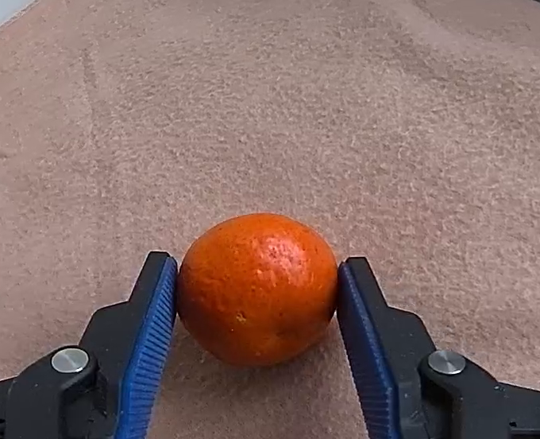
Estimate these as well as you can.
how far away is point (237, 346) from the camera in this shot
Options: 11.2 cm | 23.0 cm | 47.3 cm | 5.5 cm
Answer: 11.2 cm
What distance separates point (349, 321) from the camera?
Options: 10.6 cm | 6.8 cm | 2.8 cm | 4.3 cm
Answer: 10.6 cm
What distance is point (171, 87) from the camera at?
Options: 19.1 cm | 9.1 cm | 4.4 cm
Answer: 19.1 cm
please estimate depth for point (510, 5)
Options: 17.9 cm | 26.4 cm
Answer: 17.9 cm
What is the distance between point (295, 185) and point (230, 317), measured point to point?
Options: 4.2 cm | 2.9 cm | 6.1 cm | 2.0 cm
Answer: 6.1 cm
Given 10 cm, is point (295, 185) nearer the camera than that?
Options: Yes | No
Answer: No
